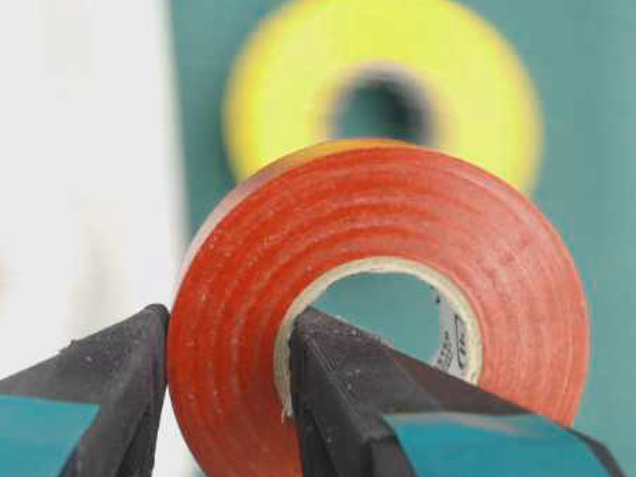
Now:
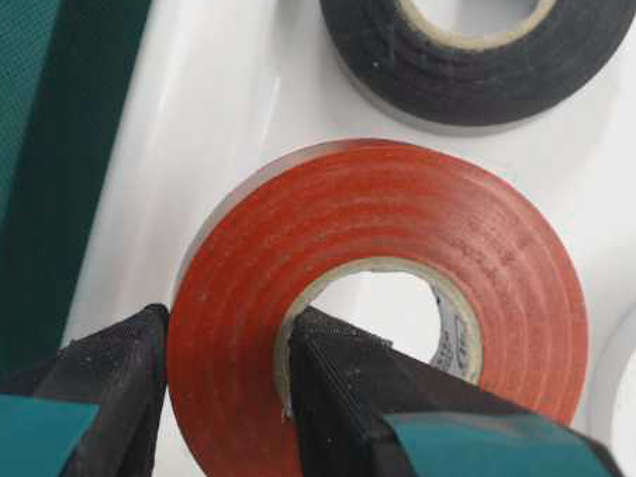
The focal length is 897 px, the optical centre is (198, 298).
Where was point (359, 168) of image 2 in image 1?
moved
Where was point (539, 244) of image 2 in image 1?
moved
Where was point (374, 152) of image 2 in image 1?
moved
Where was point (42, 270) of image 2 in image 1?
out of view
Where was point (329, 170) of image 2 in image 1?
moved
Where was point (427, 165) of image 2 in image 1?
moved
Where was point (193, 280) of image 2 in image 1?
moved
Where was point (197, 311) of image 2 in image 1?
moved
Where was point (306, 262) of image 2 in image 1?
moved
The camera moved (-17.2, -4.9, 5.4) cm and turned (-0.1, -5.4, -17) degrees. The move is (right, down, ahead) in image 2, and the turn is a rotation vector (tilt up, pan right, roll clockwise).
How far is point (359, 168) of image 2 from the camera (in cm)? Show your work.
Match in image 1: it moved, so can't triangulate
Depth by eye ≈ 14.2 cm
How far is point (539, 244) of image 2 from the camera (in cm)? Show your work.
Match in image 1: it moved, so can't triangulate
Depth by eye ≈ 14.4 cm
